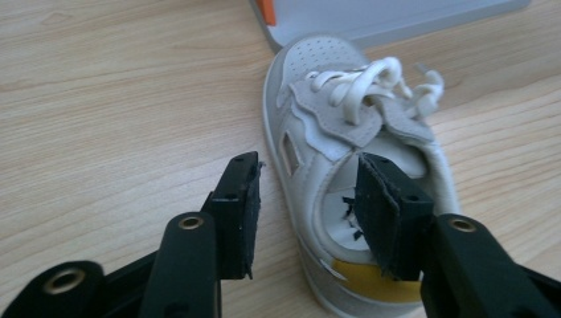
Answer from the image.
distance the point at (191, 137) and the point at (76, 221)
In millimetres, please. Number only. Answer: 78
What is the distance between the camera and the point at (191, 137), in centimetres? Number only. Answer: 18.2
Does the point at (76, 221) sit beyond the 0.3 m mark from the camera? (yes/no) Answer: no
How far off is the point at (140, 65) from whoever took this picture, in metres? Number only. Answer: 0.204
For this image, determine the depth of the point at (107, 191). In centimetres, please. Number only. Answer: 16.5
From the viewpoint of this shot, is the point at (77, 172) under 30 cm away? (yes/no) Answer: yes
